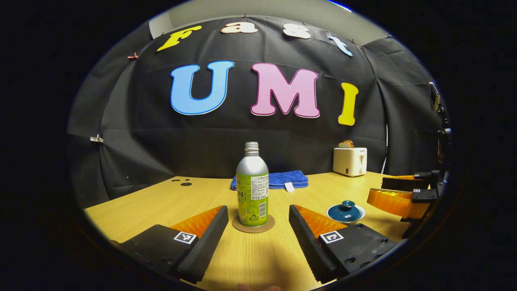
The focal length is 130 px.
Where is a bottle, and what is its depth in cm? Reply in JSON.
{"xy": [252, 173], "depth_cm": 22.3}
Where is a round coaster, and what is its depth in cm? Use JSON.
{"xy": [236, 222], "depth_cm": 24.3}
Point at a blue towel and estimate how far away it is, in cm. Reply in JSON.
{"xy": [295, 177], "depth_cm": 54.9}
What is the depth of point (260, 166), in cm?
23.1
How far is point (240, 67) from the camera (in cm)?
50.4
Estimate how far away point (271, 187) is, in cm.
48.6
